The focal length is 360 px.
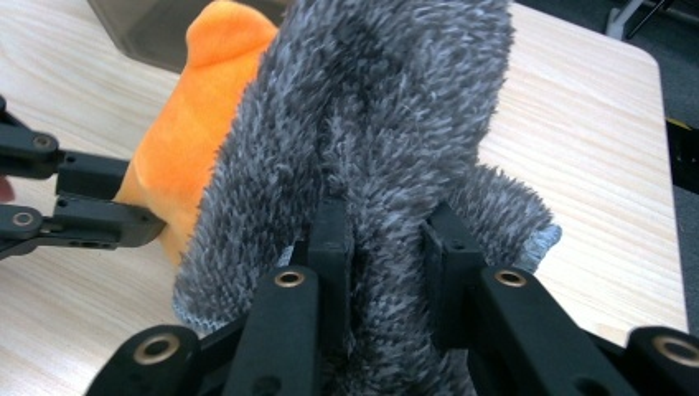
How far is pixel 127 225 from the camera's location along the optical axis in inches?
5.43

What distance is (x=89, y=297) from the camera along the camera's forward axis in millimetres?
189

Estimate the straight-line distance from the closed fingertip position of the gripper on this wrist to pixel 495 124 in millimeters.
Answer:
228

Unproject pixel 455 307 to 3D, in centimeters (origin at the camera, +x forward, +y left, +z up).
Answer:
(7.7, -2.3, -2.3)

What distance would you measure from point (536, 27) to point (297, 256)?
0.417 m

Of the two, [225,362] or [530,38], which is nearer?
[225,362]

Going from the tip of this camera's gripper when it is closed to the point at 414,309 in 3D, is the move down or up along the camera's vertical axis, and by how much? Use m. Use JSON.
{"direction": "down", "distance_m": 0.018}

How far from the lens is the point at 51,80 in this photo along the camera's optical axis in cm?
26.1

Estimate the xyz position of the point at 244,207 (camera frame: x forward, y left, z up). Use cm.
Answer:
(8.7, 2.5, -0.2)

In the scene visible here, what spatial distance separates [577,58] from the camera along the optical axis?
0.363 meters

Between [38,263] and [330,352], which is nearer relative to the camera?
[330,352]

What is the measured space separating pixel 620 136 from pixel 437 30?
31.5cm

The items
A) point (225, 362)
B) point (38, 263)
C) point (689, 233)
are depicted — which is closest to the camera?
point (225, 362)

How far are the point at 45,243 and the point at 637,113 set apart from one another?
44.3cm

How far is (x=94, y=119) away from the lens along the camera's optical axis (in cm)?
24.8

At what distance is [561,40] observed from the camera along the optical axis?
14.84 inches

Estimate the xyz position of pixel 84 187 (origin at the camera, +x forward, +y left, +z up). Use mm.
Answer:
(146, 108, 5)

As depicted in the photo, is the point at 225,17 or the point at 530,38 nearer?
the point at 225,17

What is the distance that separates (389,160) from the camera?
0.087 m

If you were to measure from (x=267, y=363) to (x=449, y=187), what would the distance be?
0.198ft

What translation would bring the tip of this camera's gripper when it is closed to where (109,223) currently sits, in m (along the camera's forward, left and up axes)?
(0.024, 0.100, -0.001)

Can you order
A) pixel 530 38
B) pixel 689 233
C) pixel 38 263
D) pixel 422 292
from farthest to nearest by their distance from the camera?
pixel 689 233, pixel 530 38, pixel 38 263, pixel 422 292

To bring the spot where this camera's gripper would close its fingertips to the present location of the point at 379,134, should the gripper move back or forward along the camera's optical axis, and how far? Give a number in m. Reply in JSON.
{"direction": "back", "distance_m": 0.024}

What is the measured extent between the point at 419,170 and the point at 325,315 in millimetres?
40

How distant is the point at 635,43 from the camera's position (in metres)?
1.599

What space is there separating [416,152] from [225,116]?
2.49 inches

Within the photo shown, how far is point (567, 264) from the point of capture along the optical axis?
0.783 feet
